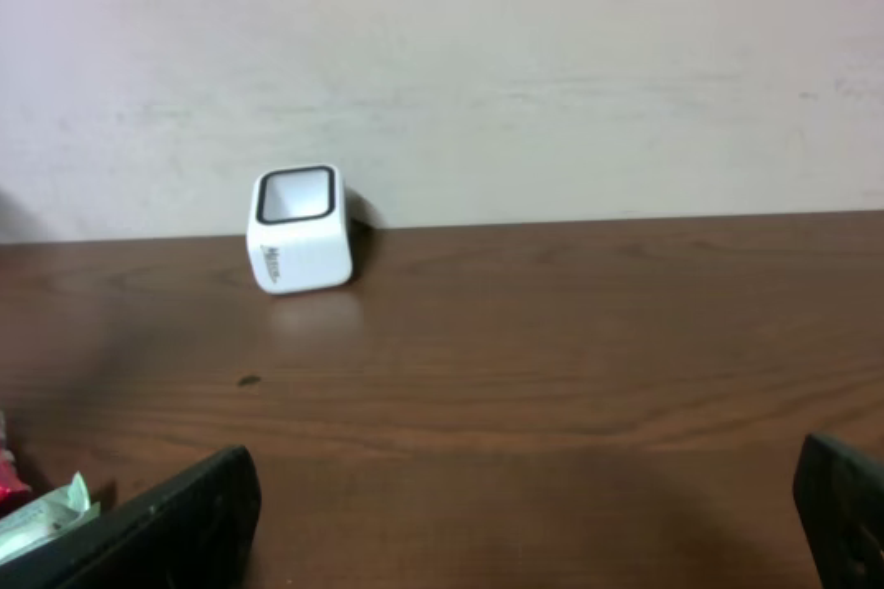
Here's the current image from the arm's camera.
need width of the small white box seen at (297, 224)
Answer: Approximately 9 cm
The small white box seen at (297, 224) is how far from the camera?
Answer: Approximately 47 cm
